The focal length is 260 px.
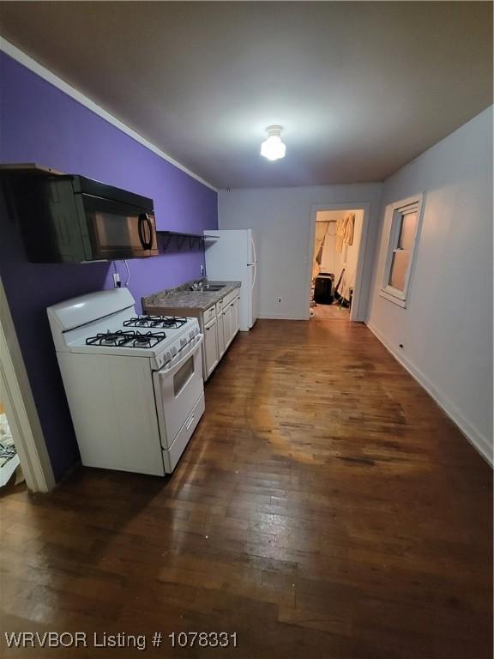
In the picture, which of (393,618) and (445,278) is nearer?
(393,618)

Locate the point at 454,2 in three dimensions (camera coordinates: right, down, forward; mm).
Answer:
(860, -1359, 1090)

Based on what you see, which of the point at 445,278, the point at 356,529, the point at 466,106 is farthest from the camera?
the point at 445,278

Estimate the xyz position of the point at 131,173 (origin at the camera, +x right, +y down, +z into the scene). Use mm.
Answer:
(-1028, -1387, 2338)

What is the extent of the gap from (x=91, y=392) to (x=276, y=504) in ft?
4.40

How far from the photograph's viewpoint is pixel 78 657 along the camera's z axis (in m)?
1.01

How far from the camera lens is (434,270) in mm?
2719

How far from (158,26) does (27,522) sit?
265 cm

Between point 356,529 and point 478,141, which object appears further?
point 478,141

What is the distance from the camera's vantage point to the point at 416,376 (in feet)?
9.80

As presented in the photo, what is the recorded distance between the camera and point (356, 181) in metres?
4.38

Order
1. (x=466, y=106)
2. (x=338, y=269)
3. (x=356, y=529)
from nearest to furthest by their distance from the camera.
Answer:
(x=356, y=529)
(x=466, y=106)
(x=338, y=269)

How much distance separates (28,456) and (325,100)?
3057 mm

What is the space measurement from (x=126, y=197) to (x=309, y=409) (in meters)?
2.27

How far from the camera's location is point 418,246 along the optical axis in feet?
10.0

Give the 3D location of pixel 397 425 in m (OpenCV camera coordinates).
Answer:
(1.30, 0.83, 2.27)

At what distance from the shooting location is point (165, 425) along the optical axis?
165 cm

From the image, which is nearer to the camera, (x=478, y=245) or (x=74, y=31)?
(x=74, y=31)

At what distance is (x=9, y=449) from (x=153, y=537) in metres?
1.34

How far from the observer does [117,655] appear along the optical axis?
1011 mm

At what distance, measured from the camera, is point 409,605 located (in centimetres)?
114

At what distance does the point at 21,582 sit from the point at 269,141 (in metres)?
3.32

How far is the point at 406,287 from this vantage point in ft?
10.9
